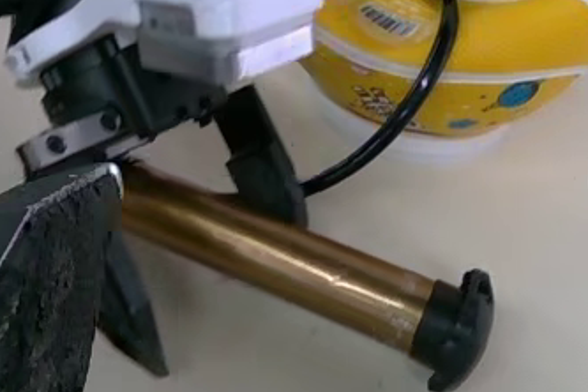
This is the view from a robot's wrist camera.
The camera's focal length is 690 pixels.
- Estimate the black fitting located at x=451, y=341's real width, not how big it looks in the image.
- 2.2 cm
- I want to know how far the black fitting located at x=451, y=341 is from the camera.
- 22.6 cm
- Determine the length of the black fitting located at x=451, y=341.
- 4.4 cm
